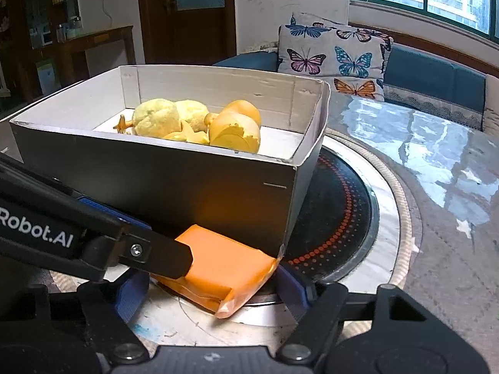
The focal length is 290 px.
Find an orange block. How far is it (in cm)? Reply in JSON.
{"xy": [228, 270], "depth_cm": 13.0}
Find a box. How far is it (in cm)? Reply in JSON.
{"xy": [247, 197], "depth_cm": 15.6}
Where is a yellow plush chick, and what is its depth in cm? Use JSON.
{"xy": [191, 111], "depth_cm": 25.4}
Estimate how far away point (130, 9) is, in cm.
196.7
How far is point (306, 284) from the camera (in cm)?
10.4
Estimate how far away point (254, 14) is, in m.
1.639
